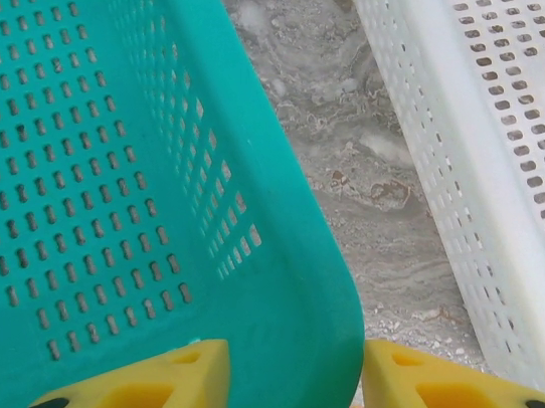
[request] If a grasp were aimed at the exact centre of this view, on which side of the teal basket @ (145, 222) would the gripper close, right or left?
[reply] right
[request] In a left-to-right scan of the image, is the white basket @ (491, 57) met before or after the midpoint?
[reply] after
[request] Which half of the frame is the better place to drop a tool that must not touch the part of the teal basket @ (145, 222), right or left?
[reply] right
